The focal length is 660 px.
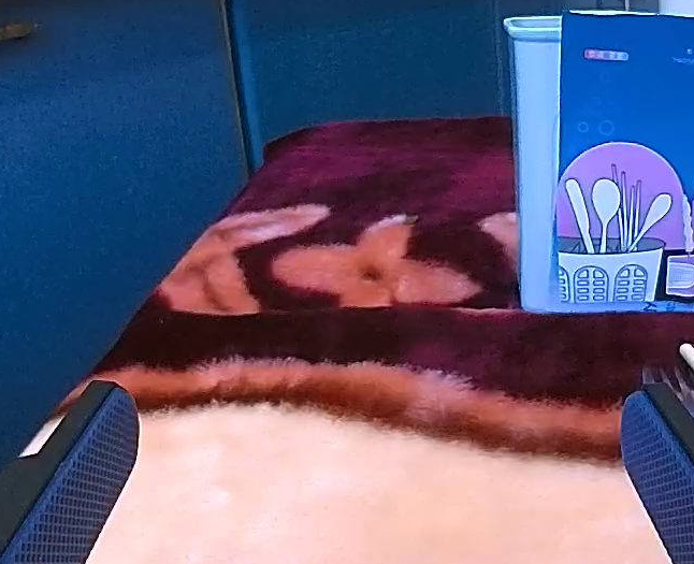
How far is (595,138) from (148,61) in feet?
1.51

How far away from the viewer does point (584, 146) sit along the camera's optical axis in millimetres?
231

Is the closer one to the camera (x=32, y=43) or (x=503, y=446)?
(x=503, y=446)

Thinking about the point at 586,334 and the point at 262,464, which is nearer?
the point at 262,464

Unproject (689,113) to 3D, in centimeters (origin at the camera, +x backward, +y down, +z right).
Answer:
(-21.2, -5.9, 12.4)

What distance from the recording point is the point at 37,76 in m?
0.50

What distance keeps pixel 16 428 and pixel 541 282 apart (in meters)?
0.51

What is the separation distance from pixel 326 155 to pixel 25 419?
374mm

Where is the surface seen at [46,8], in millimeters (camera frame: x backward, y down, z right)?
(-482, -222, -256)

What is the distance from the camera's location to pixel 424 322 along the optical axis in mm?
266

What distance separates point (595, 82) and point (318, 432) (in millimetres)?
156

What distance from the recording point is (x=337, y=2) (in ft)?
2.31

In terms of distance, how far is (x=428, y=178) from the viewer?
42.5 centimetres

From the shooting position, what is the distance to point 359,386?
0.23 m

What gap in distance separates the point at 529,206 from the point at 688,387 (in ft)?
0.32

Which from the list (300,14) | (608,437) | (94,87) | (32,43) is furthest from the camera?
(300,14)

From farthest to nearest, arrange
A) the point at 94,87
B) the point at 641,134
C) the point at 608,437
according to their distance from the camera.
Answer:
the point at 94,87, the point at 641,134, the point at 608,437

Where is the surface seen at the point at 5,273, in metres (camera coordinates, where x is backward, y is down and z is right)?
(-0.522, -0.001, -0.296)

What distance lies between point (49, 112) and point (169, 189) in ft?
0.48

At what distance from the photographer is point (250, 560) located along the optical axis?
6.67 inches

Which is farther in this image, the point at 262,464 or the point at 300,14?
the point at 300,14

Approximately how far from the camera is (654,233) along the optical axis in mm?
237

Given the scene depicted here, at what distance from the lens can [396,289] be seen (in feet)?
1.07
